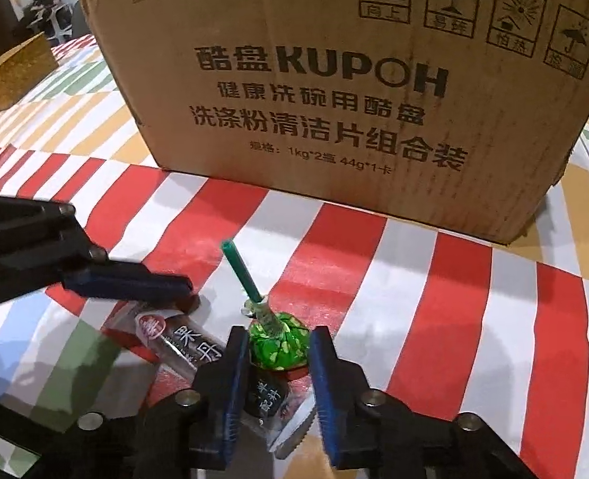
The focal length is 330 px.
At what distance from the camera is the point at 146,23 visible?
0.111 metres

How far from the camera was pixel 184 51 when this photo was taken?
4.79 inches

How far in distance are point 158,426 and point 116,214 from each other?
17.0cm

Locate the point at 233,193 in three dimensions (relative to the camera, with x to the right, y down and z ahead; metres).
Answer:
(-0.037, -0.028, 0.194)

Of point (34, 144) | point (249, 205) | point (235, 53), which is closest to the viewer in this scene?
point (235, 53)

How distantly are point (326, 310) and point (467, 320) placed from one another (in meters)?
0.069

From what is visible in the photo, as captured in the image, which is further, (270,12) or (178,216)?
(178,216)

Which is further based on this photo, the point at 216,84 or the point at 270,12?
the point at 216,84

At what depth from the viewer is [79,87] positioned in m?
0.359

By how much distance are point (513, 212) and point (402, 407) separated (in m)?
0.114

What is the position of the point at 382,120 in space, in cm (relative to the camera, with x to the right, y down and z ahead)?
(3.6, -4.8, 12.3)

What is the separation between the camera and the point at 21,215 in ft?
0.336

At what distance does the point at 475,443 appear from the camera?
2.27 inches

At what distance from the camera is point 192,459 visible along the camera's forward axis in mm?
61

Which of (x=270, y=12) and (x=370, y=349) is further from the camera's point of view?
(x=370, y=349)

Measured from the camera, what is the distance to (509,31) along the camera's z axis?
0.231ft

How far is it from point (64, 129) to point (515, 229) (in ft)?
1.369

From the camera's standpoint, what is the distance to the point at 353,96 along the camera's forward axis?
119 mm

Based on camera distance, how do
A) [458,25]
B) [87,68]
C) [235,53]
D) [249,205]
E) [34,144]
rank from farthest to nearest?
[87,68], [34,144], [249,205], [235,53], [458,25]

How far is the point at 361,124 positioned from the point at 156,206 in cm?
13.6

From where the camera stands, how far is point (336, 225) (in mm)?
174

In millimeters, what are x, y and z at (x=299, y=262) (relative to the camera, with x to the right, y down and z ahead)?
(3, 12, 163)

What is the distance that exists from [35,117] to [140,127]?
0.331 m
